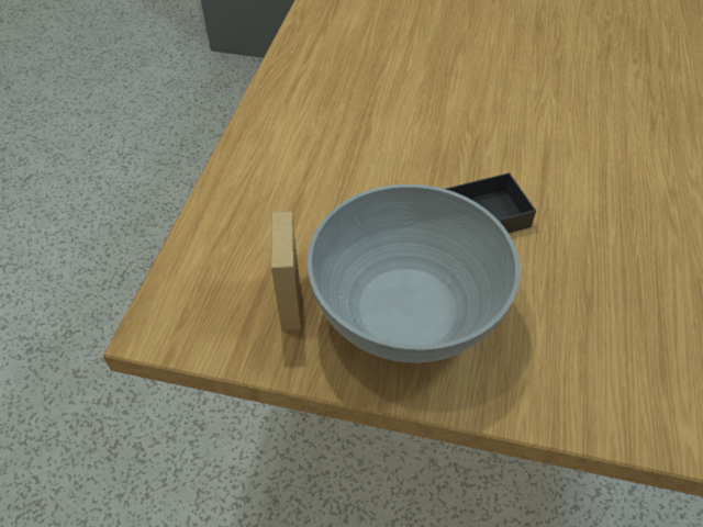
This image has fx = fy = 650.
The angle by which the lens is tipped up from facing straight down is 39°.
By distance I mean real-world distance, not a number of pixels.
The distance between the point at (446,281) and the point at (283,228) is 16.9 centimetres.
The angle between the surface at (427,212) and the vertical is 21°.
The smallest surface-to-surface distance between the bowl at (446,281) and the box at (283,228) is 1.1 centimetres.
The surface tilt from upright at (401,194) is 7°.
